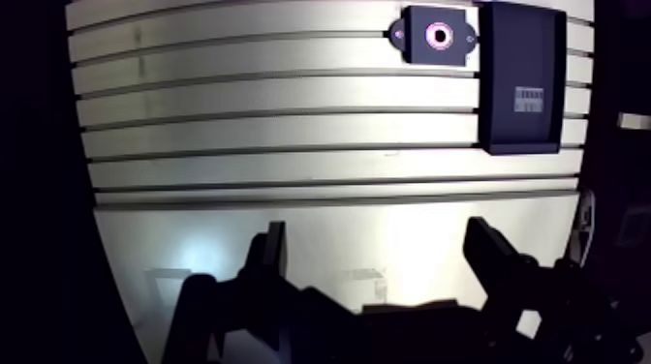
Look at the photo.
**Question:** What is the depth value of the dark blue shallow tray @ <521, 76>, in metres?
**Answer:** Its depth is about 0.445 m.

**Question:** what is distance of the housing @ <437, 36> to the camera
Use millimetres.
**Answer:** Somewhere near 418 mm.

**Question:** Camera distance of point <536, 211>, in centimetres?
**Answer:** It's about 51.9 cm away.

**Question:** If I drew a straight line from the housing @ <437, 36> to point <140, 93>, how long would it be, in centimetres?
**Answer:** Straight line: 40.0 cm.

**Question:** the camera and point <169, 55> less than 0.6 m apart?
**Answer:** Yes

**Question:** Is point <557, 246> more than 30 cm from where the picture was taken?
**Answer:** Yes

